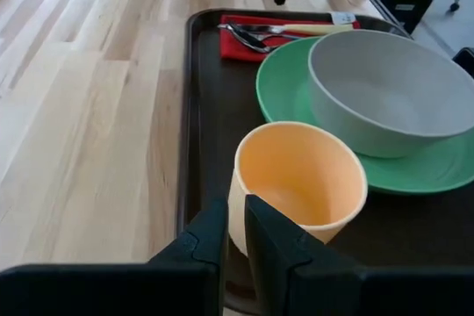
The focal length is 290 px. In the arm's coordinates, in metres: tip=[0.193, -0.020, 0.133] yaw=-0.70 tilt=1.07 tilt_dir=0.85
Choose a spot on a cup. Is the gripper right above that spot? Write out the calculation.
Cup: at (299, 188)
Spot straight below the gripper: (219, 308)
Offset right in the picture ~ 0.071 m
Offset up in the picture ~ 0.091 m
Picture right, in the arm's axes = (cos(yaw), sin(yaw)) = (cos(-0.70), sin(-0.70)) = (0.765, -0.644)
Picture up, in the arm's axes = (-sin(yaw), cos(yaw)) = (0.644, 0.765)
Move = offset right * picture right + offset up * picture up = 0.071 * (0.765, -0.644) + 0.091 * (0.644, 0.765) = (0.113, 0.024) m
New position = tip + move = (0.193, -0.020) + (0.113, 0.024) = (0.306, 0.004) m
Distance to move = sqrt(0.113**2 + 0.024**2) = 0.116 m
Lined up (within 0.02 m)? 0.116 >= 0.02, so no
